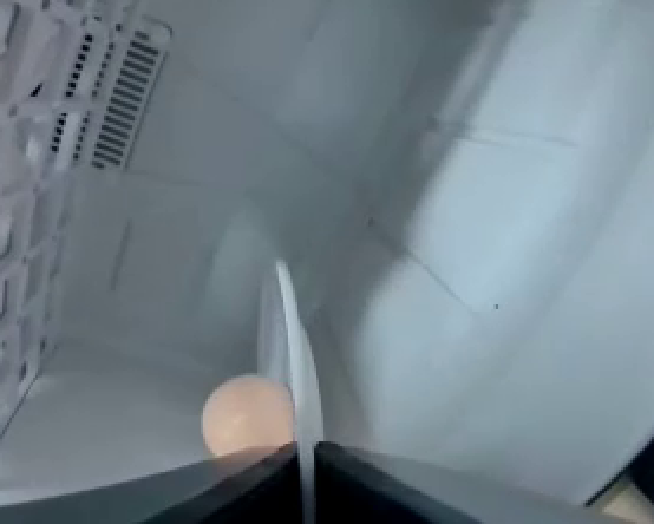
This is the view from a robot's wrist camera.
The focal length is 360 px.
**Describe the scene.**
Dark gripper fingers at the bottom meet around a thin, upright white piece, with a smooth, rounded, peach-coloured object just to its left. Behind them are pale, smooth surfaces with faint seams and a bright patch of light on the right. A white lattice-like structure and a slotted panel are at the upper left.

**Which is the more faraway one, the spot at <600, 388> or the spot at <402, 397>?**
The spot at <402, 397>.

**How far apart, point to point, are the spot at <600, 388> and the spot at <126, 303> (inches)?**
About 10.5 in.

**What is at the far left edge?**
A white lattice-like structure

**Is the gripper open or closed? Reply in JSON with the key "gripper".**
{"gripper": "closed"}

